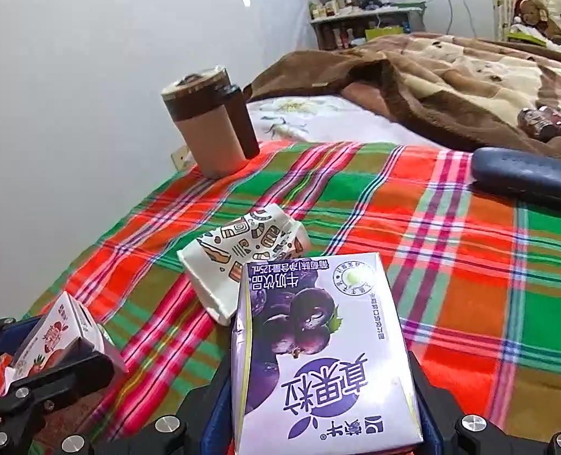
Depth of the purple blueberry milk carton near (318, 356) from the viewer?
~0.09 m.
